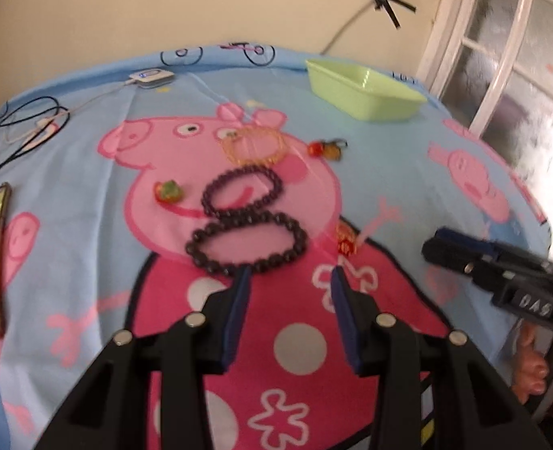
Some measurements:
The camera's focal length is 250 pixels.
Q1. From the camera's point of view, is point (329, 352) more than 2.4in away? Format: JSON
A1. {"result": true}

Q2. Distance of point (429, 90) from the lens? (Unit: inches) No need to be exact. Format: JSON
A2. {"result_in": 24}

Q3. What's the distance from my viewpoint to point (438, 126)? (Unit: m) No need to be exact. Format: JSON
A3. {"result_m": 0.39}

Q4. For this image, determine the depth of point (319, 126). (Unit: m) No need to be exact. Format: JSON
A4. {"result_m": 0.28}

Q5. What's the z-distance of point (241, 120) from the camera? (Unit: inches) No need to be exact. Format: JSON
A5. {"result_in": 10}

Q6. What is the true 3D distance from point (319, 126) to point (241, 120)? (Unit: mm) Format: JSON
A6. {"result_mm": 93}

